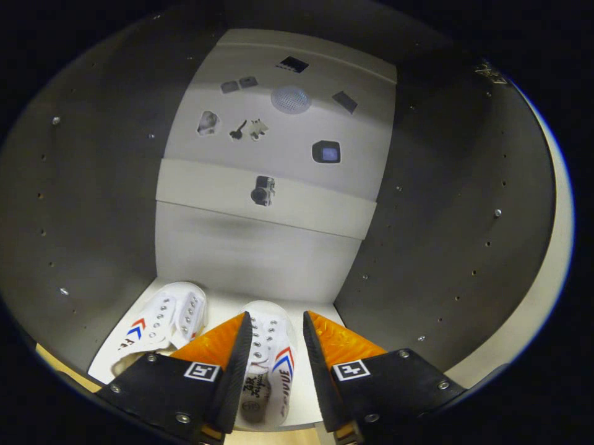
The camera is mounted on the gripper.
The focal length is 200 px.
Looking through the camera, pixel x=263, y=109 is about 255 millimeters away.
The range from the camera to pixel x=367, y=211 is 318 millimeters.
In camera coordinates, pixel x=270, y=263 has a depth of 316 millimeters.
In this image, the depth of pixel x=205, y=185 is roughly 266 millimeters.
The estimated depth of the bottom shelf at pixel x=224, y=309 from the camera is 278 millimeters.
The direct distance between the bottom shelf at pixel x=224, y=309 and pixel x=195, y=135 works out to 311 millimeters.
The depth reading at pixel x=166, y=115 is 202 millimeters.
